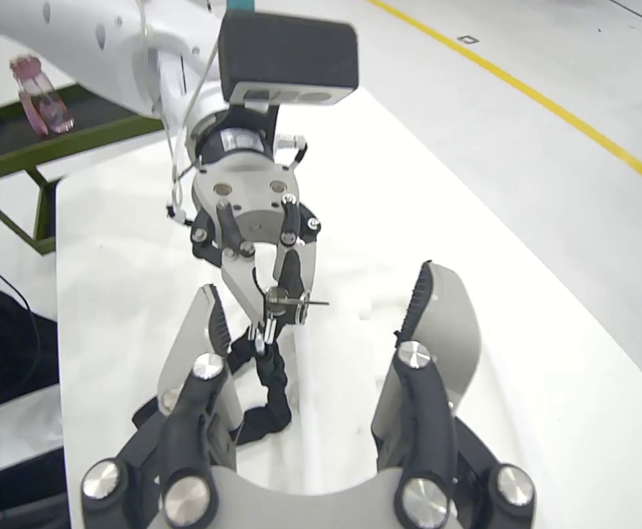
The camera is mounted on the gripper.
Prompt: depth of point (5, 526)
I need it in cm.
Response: 47.0 cm

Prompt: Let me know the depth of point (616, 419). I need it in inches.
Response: 11.6 in

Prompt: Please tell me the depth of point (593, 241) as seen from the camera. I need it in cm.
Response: 115.8 cm

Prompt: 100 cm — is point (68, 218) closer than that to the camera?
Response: yes

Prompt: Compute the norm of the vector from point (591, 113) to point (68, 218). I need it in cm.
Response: 223.2 cm

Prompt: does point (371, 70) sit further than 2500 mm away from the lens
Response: no

